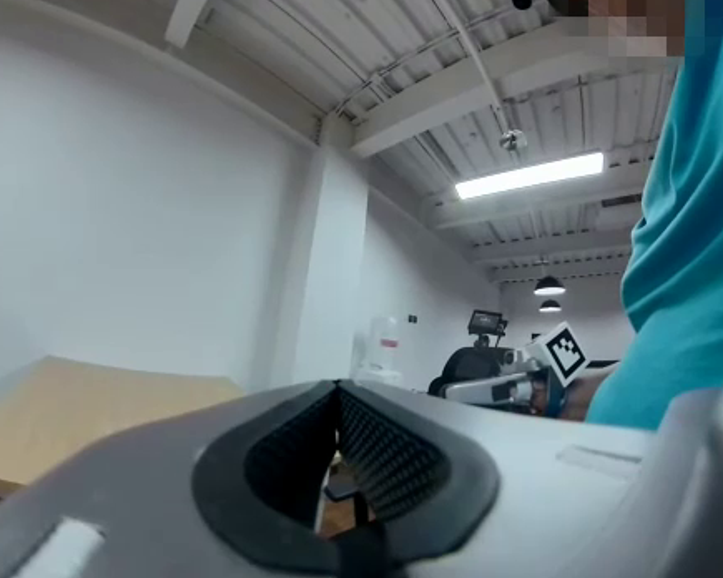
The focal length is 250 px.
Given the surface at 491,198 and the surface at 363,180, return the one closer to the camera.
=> surface at 363,180
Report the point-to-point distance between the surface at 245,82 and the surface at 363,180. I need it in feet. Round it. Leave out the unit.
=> 4
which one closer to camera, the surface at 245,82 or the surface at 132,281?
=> surface at 132,281
